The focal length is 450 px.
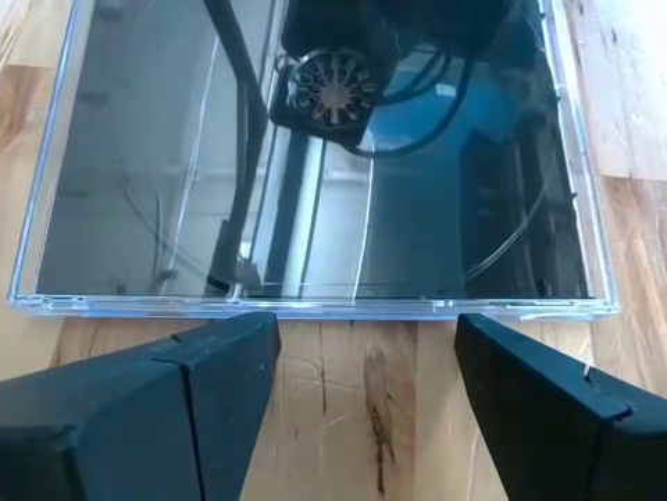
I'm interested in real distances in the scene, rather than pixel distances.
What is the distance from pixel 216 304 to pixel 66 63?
97 mm

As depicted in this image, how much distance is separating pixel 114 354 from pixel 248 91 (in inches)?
4.01

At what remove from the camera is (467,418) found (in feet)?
0.349

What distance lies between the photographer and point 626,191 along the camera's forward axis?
134mm

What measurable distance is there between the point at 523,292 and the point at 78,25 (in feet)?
0.532

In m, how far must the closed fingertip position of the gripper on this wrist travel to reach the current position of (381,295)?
0.014

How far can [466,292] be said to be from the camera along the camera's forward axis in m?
0.116

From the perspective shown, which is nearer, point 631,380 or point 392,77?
point 631,380

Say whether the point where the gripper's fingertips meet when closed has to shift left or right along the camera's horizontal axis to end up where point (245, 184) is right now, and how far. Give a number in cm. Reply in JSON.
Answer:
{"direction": "left", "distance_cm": 3.4}

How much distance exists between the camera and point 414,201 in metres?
0.133

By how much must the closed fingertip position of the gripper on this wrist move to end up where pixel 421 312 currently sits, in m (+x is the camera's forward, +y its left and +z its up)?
(0.011, -0.015, 0.002)

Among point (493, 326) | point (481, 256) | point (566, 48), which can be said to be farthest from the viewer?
point (566, 48)

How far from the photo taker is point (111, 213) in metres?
0.126

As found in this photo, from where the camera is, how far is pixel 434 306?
0.121 m

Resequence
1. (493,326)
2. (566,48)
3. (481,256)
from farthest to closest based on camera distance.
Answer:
(566,48)
(481,256)
(493,326)

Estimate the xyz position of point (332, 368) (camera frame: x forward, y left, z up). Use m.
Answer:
(0.112, 0.000, -0.029)

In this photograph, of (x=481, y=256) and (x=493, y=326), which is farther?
(x=481, y=256)

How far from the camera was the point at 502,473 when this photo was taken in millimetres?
86

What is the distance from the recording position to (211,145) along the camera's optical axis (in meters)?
0.136

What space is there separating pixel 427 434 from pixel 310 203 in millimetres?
68

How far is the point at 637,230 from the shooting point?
0.418 ft

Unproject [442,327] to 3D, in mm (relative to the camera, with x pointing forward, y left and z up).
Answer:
(119, -29, -20)

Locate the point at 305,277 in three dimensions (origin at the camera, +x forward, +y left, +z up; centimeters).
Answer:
(12.2, 0.8, -0.7)

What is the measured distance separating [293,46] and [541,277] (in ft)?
0.355

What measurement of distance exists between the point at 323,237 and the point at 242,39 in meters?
0.078

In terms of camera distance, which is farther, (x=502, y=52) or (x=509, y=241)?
(x=502, y=52)

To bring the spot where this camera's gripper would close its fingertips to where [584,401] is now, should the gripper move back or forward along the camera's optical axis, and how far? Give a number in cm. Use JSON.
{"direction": "back", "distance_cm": 4.6}
